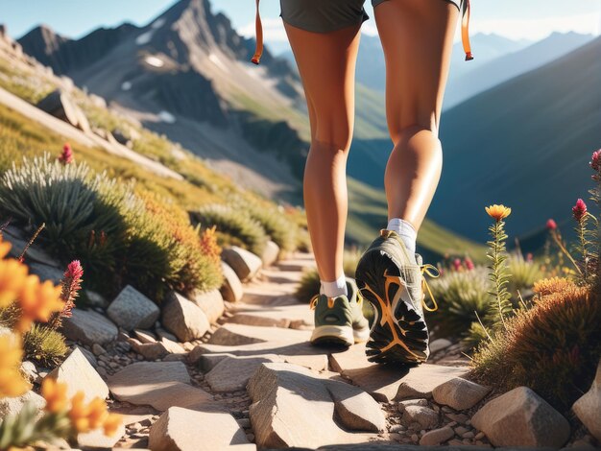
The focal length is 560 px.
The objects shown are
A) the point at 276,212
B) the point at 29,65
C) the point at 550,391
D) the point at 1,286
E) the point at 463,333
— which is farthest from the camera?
the point at 29,65

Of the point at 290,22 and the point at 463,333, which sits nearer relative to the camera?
the point at 290,22

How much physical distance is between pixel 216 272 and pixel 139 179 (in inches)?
147

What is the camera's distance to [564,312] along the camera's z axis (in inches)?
87.6

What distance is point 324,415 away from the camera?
2283mm

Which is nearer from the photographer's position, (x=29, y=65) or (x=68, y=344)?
(x=68, y=344)

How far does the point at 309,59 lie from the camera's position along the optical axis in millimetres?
2934

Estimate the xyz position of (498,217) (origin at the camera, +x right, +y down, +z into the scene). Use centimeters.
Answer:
(100, -4, 285)

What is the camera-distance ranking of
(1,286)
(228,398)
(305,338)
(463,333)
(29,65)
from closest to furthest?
(1,286)
(228,398)
(305,338)
(463,333)
(29,65)

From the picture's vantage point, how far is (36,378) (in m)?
2.63

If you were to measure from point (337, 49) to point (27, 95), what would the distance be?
47.5 feet

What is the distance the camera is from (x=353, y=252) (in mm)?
9672

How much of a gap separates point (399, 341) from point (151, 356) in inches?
71.1

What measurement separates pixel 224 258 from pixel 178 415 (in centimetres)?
481

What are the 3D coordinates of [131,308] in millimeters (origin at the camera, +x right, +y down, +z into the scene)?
(-1210, 593, 4023)

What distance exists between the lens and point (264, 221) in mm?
9906

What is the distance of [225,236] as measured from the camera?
764 cm

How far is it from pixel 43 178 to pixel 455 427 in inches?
149

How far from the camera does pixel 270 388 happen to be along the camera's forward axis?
247cm

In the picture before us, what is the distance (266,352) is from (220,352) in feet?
0.95

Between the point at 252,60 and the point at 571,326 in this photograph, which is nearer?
the point at 571,326

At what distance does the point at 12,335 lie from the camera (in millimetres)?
2473

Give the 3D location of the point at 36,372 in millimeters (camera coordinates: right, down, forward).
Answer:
(-1260, 702, 2684)
